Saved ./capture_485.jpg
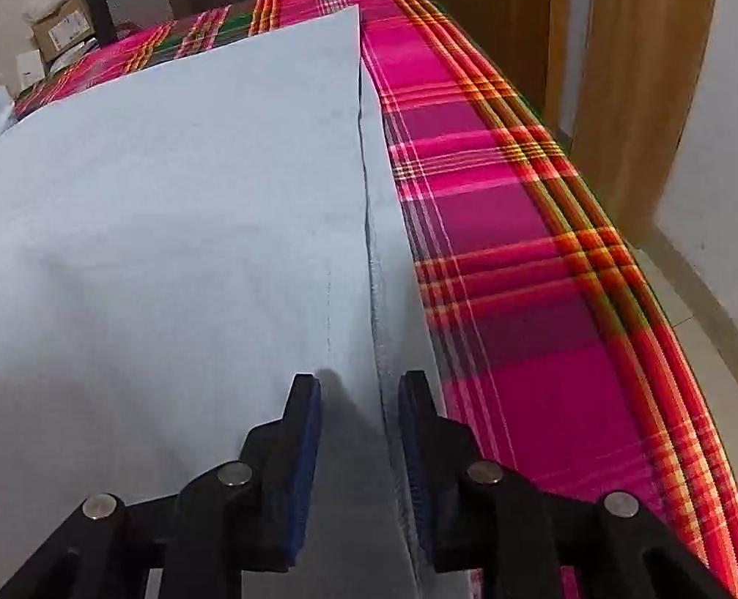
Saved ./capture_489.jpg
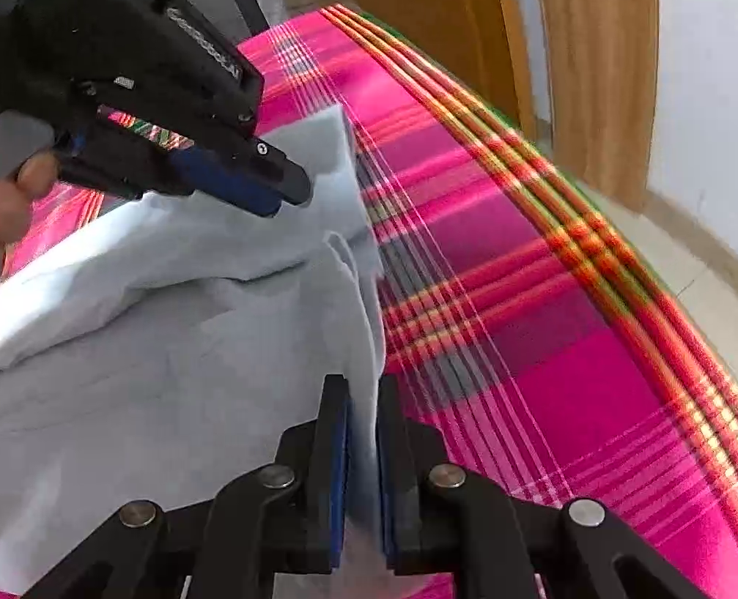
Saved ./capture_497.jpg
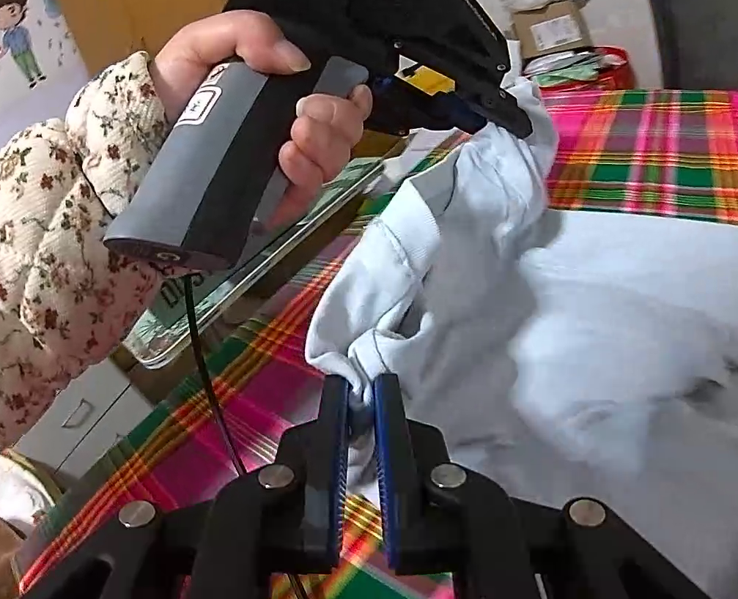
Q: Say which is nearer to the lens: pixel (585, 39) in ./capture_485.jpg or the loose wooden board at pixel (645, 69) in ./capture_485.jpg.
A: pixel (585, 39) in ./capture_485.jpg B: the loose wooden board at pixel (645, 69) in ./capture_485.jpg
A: B
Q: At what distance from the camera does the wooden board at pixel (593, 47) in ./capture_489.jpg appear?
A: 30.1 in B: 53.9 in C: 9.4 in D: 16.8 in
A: A
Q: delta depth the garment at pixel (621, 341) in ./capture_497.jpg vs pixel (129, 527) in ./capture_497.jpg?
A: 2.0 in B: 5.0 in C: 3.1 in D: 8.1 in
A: B
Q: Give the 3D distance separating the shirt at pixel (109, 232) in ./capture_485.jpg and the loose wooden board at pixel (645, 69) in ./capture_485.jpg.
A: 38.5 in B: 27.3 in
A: A
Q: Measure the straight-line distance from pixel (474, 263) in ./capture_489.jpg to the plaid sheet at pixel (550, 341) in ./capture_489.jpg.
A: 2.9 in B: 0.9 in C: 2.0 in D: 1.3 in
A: C
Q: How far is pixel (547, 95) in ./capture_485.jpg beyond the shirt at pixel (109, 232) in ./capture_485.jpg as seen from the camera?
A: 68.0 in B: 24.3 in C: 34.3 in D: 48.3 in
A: B
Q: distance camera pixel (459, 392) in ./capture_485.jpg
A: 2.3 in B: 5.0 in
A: B
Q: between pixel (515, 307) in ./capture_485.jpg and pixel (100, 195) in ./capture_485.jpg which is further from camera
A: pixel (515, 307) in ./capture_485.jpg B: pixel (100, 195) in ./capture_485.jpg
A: B
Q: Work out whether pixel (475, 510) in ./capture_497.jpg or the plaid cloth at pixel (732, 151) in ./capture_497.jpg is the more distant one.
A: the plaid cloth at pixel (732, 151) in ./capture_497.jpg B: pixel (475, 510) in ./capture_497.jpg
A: A
